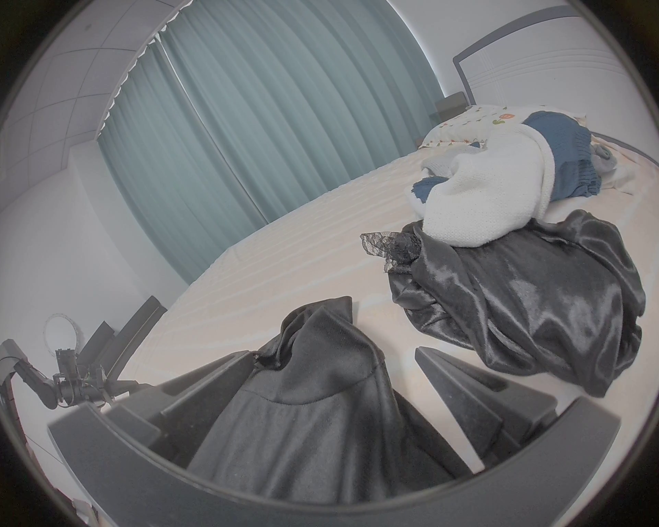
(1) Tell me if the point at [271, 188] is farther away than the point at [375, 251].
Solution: Yes.
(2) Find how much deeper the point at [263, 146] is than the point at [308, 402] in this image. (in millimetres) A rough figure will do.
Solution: 1028 millimeters.
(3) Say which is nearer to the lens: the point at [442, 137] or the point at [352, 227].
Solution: The point at [352, 227].
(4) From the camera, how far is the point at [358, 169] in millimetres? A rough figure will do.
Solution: 1227 millimeters.
